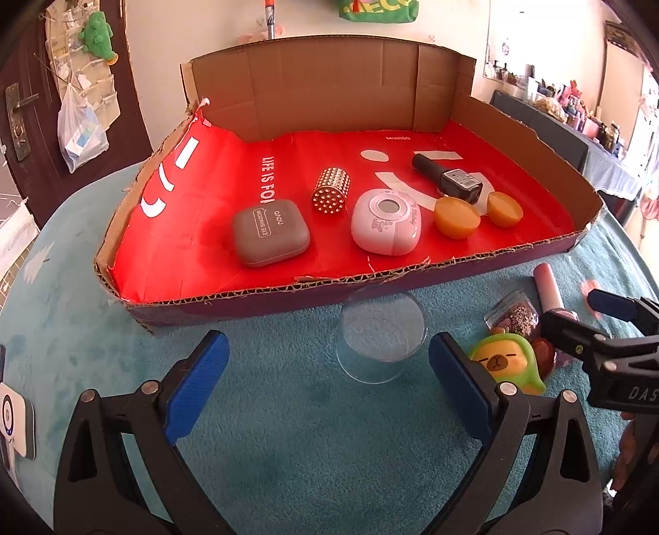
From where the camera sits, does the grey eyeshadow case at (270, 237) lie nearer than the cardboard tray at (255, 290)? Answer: Nope.
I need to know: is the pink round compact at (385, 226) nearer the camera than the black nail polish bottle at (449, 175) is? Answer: Yep.
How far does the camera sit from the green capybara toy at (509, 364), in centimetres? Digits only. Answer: 8.4
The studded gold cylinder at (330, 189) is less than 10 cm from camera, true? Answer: Nope.
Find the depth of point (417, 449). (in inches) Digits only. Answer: 3.5
